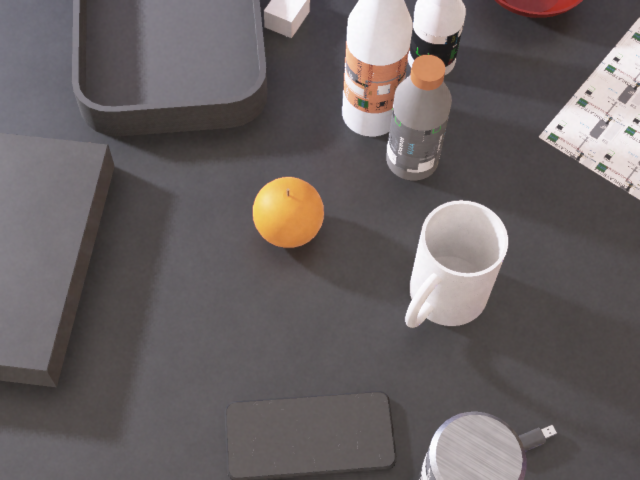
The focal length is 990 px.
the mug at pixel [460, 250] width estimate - 7.2 cm.
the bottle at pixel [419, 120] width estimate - 5.1 cm.
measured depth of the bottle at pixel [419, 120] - 91.2 cm.
